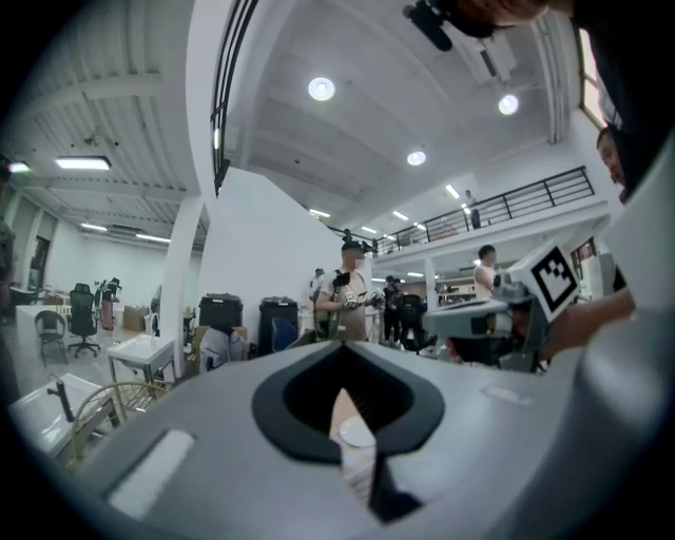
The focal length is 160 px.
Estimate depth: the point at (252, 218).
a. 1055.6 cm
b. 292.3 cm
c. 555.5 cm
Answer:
b
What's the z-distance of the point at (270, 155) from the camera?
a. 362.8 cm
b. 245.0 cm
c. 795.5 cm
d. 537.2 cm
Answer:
d
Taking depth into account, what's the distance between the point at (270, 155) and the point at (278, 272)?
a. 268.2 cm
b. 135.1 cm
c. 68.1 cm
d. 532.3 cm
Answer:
d
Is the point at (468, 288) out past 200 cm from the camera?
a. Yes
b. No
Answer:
a
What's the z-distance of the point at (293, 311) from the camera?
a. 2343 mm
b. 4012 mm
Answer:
a
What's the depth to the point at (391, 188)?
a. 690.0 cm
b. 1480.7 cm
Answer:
a
